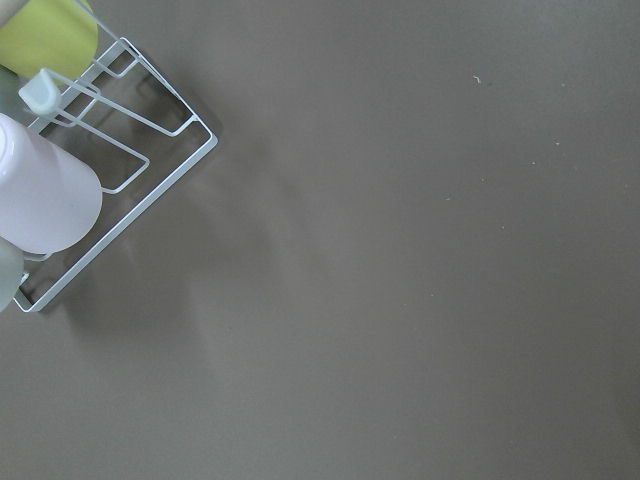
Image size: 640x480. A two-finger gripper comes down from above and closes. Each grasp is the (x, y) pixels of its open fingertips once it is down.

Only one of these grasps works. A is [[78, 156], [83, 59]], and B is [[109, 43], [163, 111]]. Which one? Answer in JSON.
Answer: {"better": "A", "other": "misses"}

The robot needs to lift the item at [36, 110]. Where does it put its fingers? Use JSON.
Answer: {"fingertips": [[54, 134], [98, 87]]}

